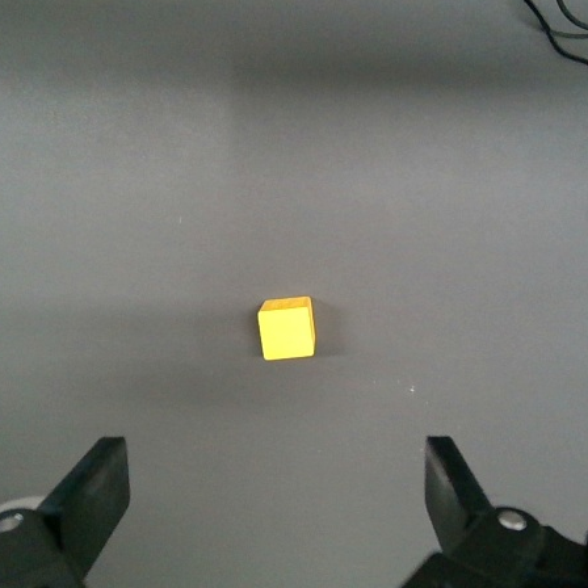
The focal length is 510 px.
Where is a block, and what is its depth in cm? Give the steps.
Location: (286, 319)
Edge pixels: (261, 331), (313, 326)
Apparent span = √((313 − 261)² + (331 − 326)²) = 52 px
True span ≈ 5.2 cm
Depth = focal length × true span ÷ apparent span = 510 × 5.2 ÷ 52 = 51.0 cm
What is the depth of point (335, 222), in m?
0.533
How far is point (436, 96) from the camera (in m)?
0.508
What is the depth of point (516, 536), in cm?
9.9
